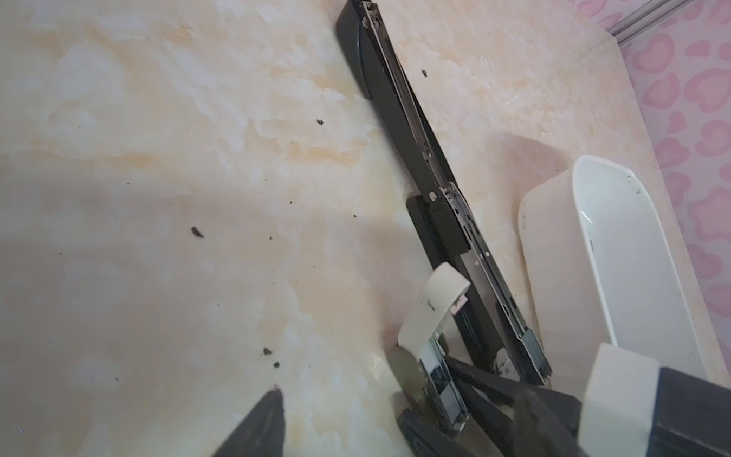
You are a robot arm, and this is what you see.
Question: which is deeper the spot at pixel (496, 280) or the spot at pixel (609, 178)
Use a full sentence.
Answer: Of the pair the spot at pixel (496, 280) and the spot at pixel (609, 178), the one farther out is the spot at pixel (609, 178).

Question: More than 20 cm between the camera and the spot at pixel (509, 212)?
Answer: Yes

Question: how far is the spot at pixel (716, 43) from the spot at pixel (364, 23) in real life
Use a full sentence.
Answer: The distance from the spot at pixel (364, 23) to the spot at pixel (716, 43) is 71.8 cm.

